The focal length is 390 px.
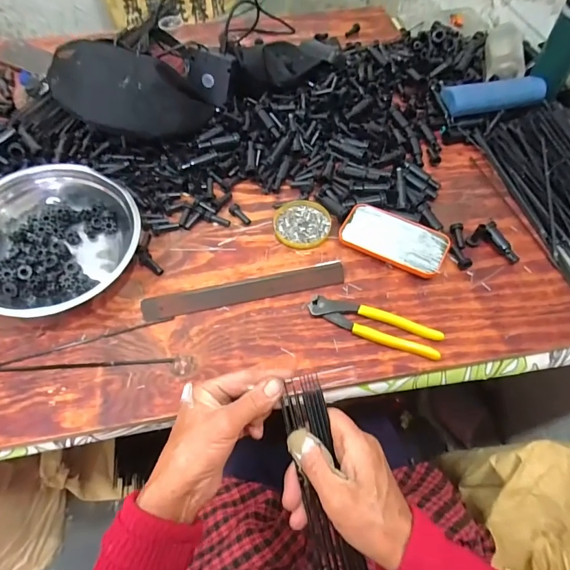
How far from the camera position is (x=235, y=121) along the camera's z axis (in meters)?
0.669

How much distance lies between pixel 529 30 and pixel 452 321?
0.731 meters

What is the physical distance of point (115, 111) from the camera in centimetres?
59.5

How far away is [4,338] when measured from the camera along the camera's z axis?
0.494 meters

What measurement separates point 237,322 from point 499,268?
0.373 m

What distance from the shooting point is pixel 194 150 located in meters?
0.652

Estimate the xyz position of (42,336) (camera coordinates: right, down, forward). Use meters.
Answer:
(-0.310, 0.066, 0.496)

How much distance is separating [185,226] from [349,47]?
1.927 ft

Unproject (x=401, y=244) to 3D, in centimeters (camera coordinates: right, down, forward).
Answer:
(16.4, -5.8, 54.8)

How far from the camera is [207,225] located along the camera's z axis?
1.937 feet

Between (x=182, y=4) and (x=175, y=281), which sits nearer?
(x=175, y=281)

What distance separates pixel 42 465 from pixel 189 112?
855 mm

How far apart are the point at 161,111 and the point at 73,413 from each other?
1.512ft

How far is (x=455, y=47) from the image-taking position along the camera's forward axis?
2.619 feet

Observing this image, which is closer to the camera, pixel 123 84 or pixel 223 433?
pixel 223 433

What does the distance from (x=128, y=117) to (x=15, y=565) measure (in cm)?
105.5

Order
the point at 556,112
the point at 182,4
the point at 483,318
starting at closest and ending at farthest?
the point at 483,318 < the point at 556,112 < the point at 182,4

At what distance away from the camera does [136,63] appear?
1.936 feet

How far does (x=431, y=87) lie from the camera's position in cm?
74.0

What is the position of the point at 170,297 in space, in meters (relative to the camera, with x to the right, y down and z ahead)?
(-0.148, 0.016, 0.504)

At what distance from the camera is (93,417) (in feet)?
1.451

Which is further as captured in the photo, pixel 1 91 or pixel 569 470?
pixel 1 91

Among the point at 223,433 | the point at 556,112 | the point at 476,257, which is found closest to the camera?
the point at 223,433
